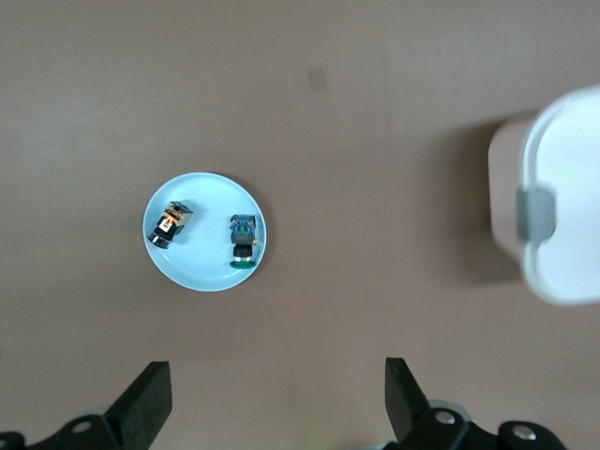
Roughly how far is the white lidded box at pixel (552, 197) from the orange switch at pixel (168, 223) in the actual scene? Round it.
0.48 m
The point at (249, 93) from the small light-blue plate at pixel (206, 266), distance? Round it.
0.27 m
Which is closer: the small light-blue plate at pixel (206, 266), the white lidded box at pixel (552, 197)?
the white lidded box
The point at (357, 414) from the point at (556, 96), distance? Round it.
0.60 m
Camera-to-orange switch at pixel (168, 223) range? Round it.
0.52 m
